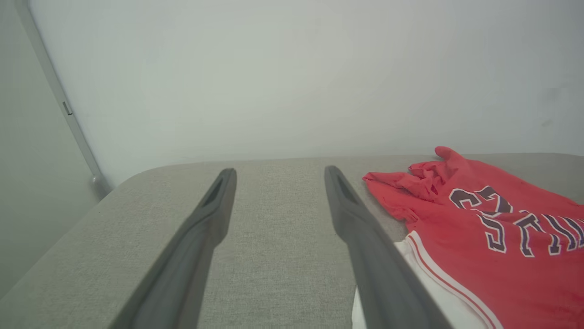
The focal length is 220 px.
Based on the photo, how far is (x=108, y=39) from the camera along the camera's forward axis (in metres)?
0.512

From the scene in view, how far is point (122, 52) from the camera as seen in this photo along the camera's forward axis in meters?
0.527

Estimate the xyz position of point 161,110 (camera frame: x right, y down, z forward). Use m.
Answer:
(-0.349, -0.129, 0.597)

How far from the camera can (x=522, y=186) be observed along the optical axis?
0.346 meters

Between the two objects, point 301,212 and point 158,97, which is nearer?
point 301,212

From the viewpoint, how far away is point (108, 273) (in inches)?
9.68

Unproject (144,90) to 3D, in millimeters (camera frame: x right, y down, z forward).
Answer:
(-380, -177, 571)

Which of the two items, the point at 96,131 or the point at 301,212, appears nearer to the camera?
the point at 301,212

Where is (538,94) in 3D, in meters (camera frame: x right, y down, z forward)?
(0.735, -0.190, 0.622)

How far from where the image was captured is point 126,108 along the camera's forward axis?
589 millimetres

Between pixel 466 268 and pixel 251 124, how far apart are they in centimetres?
53.7

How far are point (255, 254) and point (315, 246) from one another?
0.070 metres

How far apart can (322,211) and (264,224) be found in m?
0.084

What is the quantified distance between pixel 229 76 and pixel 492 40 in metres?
0.688

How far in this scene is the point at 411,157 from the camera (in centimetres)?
48.5

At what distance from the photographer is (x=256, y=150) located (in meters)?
0.661

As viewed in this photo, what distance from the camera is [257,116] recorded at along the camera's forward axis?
615 millimetres

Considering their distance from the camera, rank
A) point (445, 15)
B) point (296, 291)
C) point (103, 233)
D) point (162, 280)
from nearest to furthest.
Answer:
1. point (162, 280)
2. point (296, 291)
3. point (103, 233)
4. point (445, 15)

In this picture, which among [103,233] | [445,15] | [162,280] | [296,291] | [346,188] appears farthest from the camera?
[445,15]

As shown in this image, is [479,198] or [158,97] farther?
[158,97]

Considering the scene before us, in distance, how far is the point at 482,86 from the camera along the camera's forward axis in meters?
0.605

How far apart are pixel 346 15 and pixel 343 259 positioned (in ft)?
1.731

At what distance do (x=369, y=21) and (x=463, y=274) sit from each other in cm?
54.0
